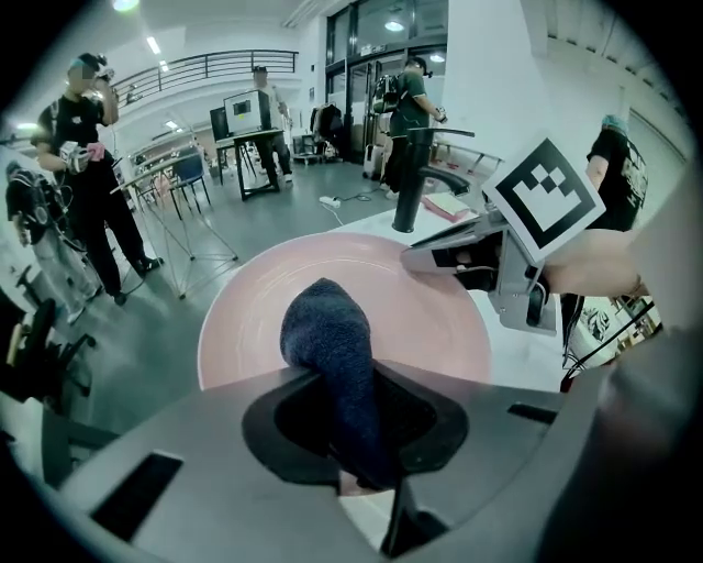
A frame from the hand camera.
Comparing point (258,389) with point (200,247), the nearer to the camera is point (258,389).
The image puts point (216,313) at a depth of 13.2cm.
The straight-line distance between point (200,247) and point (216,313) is 142.5cm.
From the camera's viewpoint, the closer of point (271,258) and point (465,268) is point (465,268).
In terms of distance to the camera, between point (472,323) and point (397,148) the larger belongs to point (397,148).
